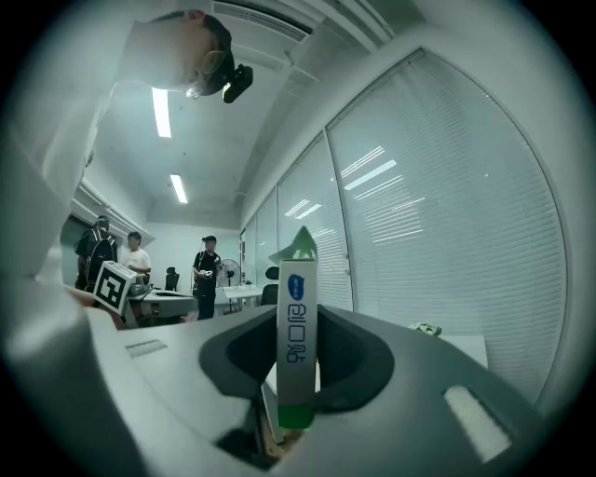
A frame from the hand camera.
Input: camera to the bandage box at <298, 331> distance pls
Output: approx. 7.8 centimeters
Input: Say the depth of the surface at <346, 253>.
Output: approx. 85.9 centimeters
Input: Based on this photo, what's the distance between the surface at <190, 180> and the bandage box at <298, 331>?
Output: approx. 398.3 centimeters
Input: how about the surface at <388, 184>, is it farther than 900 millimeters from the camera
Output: nope
